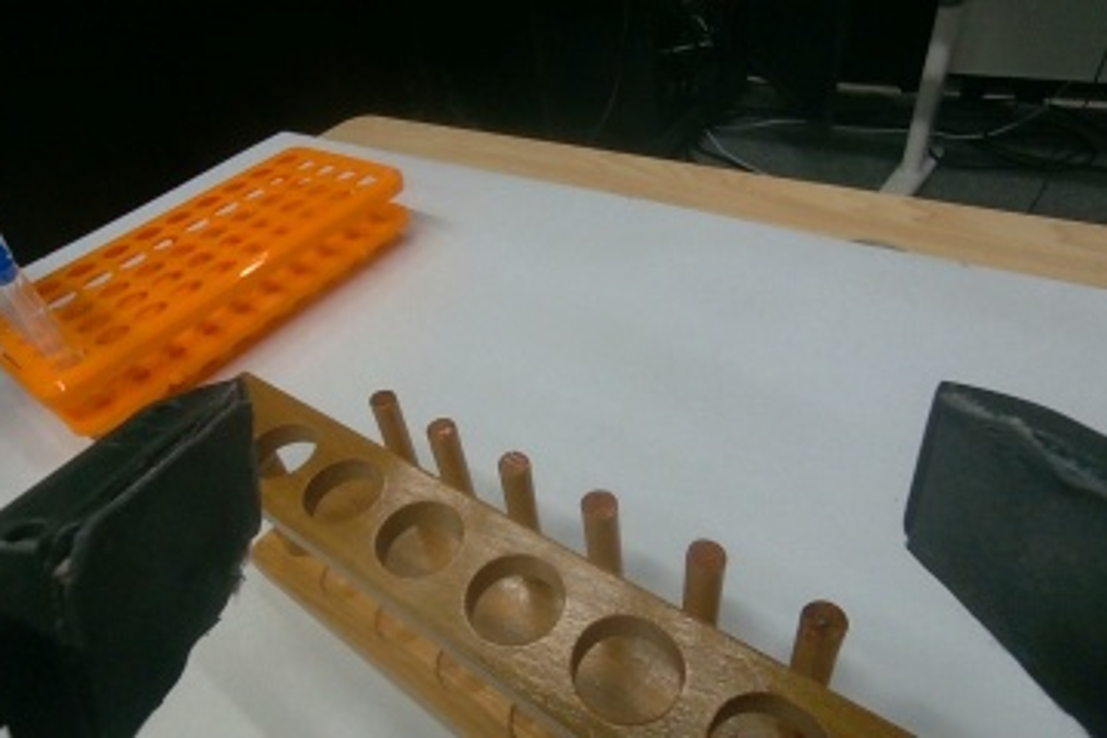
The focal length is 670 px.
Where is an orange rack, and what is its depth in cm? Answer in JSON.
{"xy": [161, 302], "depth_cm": 35.8}
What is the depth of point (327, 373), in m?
0.364
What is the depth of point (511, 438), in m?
0.308
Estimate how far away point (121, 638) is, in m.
0.061
